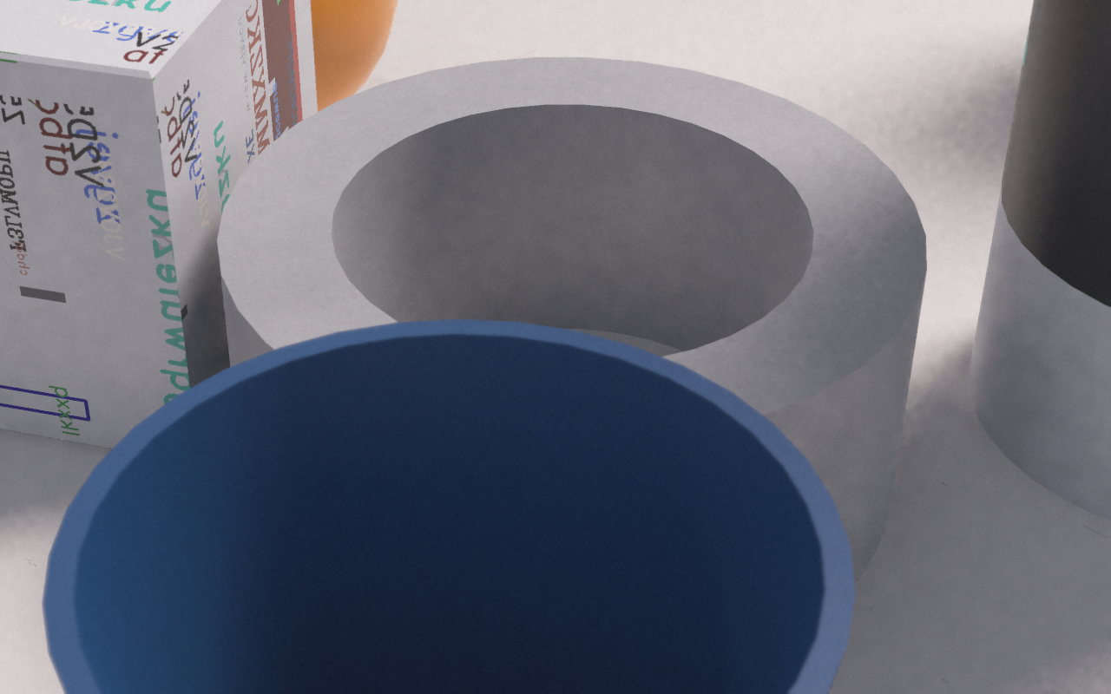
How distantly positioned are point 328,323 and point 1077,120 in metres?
0.118

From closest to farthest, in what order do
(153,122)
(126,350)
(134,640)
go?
1. (134,640)
2. (153,122)
3. (126,350)

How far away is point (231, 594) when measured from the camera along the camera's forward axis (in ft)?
0.748

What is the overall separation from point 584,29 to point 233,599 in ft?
0.861

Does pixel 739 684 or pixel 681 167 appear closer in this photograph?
pixel 739 684

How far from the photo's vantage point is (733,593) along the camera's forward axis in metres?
0.221

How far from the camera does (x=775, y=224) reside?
32.4 cm

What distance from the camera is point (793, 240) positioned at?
12.53 inches

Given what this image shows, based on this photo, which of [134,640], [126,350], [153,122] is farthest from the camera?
[126,350]

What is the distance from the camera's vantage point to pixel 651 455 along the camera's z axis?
22.7 centimetres

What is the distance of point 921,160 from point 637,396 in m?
0.209

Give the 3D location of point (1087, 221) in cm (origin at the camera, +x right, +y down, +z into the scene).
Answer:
(8.2, -1.9, 29.9)

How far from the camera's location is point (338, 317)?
28.3 cm

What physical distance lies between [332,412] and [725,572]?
0.050 meters

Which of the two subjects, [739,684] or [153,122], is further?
[153,122]

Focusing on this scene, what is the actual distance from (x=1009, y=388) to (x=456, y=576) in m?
0.126

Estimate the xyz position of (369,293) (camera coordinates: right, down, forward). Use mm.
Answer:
(-32, -9, 333)

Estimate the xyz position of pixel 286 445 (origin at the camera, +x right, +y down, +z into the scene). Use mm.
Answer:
(-32, 12, 227)

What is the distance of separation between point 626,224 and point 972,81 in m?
0.134

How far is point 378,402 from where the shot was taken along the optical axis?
23.0cm

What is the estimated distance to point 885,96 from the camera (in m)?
0.439

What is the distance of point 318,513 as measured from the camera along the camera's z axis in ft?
0.766
